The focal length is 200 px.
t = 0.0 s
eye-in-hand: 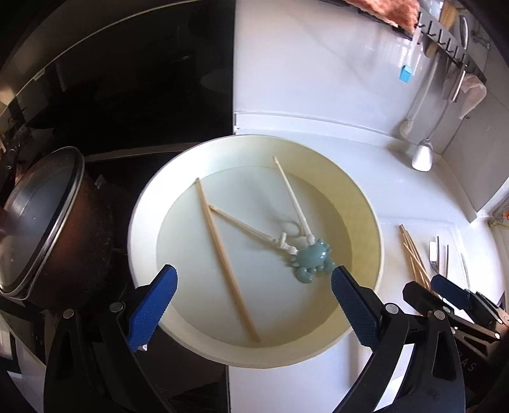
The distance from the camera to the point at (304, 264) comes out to 0.221m.
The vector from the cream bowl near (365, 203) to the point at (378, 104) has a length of 0.338m.
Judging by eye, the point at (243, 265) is 0.227m from the camera.
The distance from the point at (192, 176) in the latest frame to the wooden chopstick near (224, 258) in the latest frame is 0.135m.
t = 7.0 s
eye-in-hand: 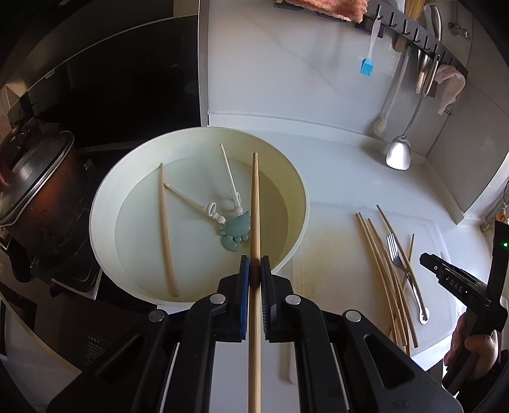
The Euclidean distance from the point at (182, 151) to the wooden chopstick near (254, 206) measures 0.239m.
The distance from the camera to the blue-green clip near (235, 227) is 0.245m.
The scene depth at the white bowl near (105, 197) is 0.223m.
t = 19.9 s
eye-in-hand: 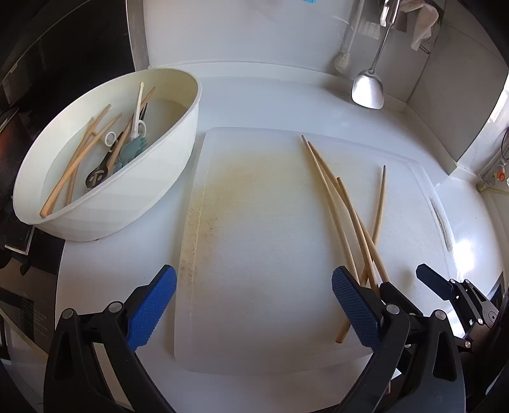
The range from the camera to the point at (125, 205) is 0.136m.
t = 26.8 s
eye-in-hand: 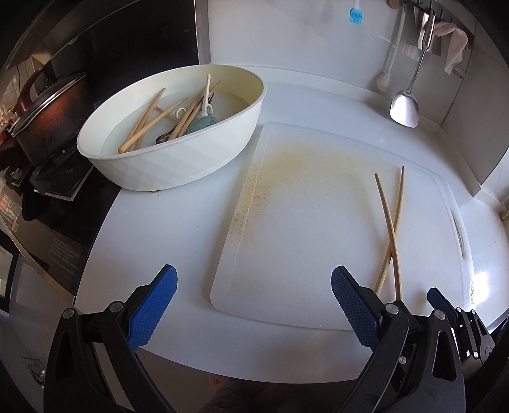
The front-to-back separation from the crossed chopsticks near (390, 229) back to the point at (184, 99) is 0.126m.
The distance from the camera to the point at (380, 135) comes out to 0.315m.
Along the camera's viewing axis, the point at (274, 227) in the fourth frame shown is 0.187m out.
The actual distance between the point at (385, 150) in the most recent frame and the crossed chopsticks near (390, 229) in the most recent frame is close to 0.175m.
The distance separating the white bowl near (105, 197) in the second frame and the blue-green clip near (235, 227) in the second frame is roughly 0.198m.
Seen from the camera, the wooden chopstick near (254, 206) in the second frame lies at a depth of 0.165m.
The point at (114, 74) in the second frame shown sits 0.262m from the camera.
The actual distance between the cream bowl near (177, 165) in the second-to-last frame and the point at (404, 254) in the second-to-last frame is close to 0.260m.
